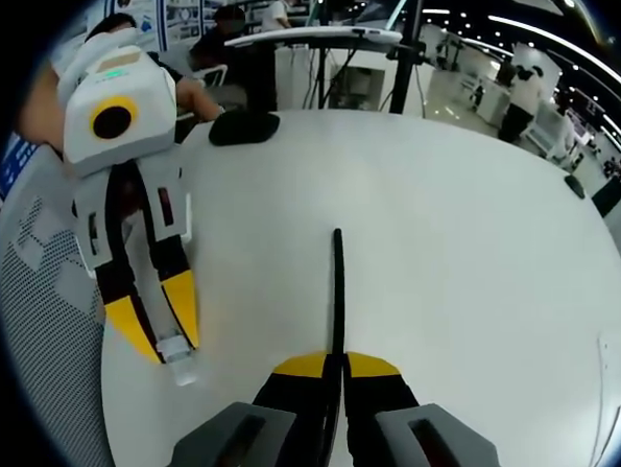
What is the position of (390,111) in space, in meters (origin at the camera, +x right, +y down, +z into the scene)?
(0.190, -0.305, 0.459)

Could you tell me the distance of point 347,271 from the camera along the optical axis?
15.0 cm

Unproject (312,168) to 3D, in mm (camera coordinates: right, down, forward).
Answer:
(2, -67, 221)

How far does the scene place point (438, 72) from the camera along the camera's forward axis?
3279 mm

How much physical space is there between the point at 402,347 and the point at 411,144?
254mm

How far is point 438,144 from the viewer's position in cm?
26.9

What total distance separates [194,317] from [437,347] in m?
0.156

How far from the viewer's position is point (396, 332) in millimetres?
122

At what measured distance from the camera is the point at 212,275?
14.9 cm

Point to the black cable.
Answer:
[338,289]

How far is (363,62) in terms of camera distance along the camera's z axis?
113.0cm

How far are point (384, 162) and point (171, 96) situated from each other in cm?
21.6

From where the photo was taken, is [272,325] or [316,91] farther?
[316,91]

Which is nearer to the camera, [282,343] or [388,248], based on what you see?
[282,343]

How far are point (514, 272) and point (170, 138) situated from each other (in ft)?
0.979

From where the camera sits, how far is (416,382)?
101 millimetres

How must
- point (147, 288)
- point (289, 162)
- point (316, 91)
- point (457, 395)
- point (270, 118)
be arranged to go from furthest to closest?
point (316, 91) → point (270, 118) → point (289, 162) → point (147, 288) → point (457, 395)

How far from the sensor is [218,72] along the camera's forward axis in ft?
4.555
